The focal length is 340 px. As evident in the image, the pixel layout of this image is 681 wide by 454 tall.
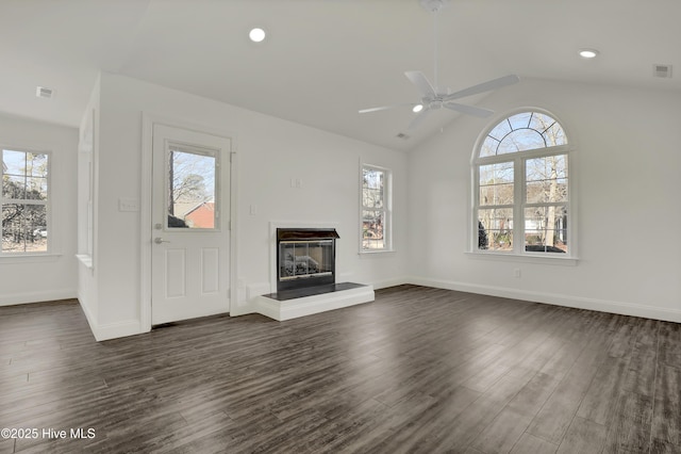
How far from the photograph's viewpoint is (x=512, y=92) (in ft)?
17.7

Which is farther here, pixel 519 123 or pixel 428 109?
pixel 519 123

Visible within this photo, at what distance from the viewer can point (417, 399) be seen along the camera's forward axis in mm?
2193

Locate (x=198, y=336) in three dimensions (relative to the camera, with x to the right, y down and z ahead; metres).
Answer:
(-1.44, 1.10, 3.42)

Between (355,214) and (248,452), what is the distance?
4.44m

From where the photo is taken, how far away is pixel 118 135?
3.42 metres

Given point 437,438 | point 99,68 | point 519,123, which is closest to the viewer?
point 437,438

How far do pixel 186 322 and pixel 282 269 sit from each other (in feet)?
4.56

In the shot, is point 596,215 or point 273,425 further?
point 596,215

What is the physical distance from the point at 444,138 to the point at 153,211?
16.1ft

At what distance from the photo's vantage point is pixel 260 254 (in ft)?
14.8

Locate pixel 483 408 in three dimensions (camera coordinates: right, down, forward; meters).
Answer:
(0.88, 1.11, 2.08)

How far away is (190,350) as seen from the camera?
304 centimetres

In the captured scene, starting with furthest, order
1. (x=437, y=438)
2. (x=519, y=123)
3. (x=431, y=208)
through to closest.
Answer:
1. (x=431, y=208)
2. (x=519, y=123)
3. (x=437, y=438)

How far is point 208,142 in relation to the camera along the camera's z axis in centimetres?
405

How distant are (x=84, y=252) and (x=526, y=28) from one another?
20.8ft

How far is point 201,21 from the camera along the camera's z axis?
3.04 metres

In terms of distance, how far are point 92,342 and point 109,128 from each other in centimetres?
208

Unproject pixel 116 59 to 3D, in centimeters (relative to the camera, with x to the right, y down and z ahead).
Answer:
(-210, -157, 318)

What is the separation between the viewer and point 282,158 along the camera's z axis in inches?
189

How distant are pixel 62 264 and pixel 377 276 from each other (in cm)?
499

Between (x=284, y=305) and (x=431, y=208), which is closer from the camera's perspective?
(x=284, y=305)

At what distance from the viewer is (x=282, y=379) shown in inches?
96.5
